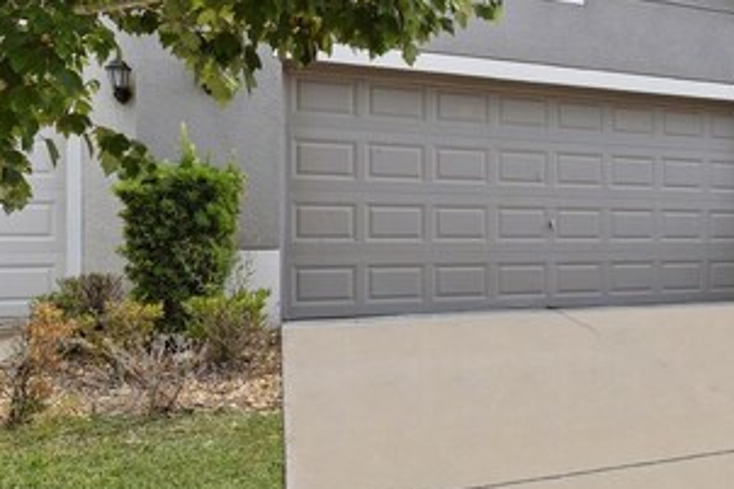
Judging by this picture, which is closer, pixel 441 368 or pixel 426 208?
pixel 441 368

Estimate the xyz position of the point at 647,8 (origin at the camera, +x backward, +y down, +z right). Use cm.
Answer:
(-749, -269, 317)

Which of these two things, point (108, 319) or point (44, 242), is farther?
point (44, 242)

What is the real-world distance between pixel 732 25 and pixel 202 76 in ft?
23.3

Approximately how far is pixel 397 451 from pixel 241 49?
2.12 metres

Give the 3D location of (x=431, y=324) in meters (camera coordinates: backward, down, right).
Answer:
(-6.88, 0.77, 0.66)

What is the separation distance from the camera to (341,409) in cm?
452

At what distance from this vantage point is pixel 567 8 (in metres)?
7.31

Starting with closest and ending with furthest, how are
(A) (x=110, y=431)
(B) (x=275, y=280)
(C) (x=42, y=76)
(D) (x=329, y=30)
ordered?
1. (C) (x=42, y=76)
2. (D) (x=329, y=30)
3. (A) (x=110, y=431)
4. (B) (x=275, y=280)

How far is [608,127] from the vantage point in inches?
299

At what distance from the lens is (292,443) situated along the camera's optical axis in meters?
3.97

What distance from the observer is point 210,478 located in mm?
3631

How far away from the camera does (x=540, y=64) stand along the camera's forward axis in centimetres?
725

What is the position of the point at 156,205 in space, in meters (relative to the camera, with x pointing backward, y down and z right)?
(-6.06, -0.31, -1.56)

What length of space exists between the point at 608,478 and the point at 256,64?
2383 millimetres

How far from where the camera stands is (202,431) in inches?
172

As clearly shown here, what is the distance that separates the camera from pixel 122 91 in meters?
7.01

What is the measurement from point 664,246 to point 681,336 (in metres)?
1.91

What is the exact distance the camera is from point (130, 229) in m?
6.12

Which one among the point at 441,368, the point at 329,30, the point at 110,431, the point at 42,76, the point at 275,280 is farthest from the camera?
the point at 275,280

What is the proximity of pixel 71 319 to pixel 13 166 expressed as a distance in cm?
339

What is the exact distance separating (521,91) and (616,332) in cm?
277
